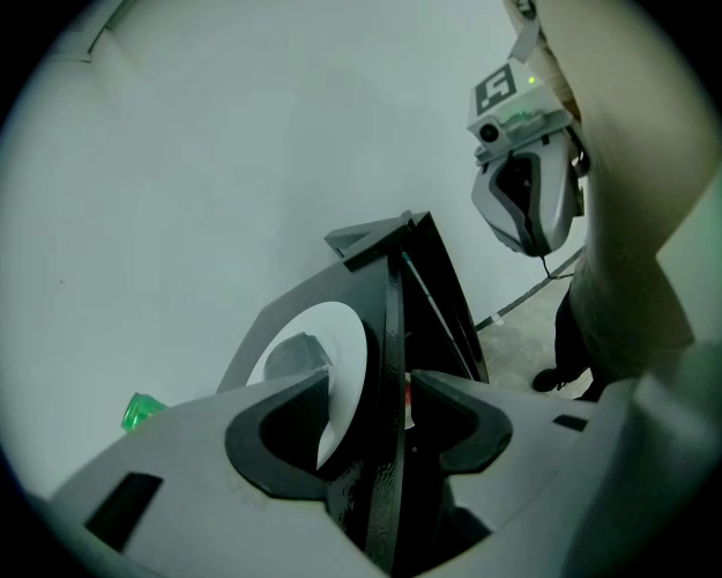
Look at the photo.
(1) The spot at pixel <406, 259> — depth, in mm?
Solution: 223 mm
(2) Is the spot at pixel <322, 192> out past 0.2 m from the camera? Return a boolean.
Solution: true
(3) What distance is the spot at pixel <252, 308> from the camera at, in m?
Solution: 0.581 m
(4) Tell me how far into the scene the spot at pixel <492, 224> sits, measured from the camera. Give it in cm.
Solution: 10.2 cm
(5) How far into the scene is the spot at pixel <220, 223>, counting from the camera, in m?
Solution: 0.463 m
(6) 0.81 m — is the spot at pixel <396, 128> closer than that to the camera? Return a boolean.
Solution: true
